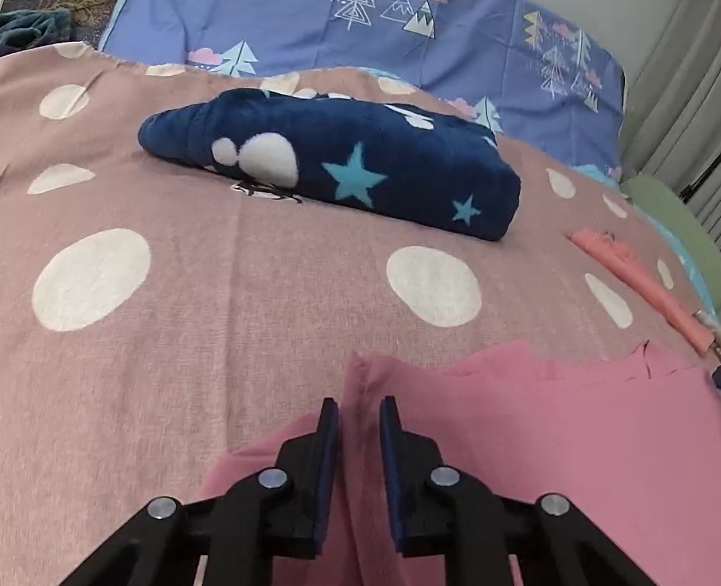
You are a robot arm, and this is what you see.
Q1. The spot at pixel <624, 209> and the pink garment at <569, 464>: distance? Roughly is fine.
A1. 0.74 meters

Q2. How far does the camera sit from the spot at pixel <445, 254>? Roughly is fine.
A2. 0.25 meters

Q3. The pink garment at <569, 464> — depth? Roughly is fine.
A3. 0.16 meters

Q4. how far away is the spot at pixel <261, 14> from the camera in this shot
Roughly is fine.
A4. 0.61 meters

